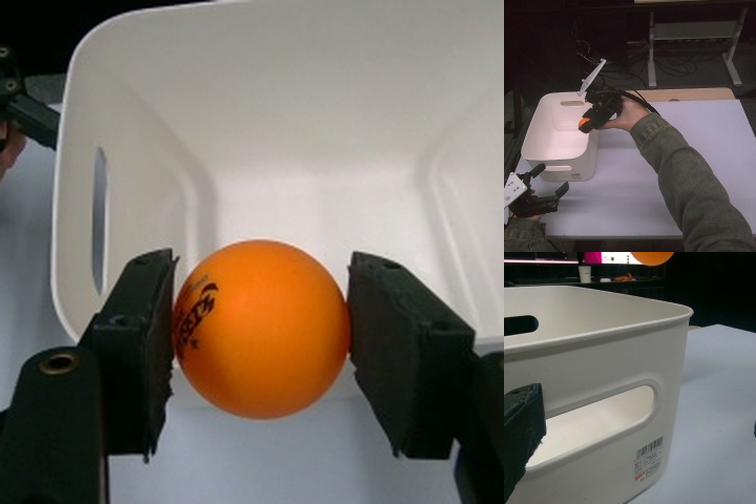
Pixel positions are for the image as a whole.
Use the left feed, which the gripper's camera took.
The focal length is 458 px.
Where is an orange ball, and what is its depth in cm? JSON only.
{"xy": [261, 328], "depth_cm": 8.0}
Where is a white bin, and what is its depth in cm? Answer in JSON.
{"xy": [358, 116], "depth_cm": 30.4}
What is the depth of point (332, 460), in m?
0.270
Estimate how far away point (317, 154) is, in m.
0.334
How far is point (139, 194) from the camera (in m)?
0.300
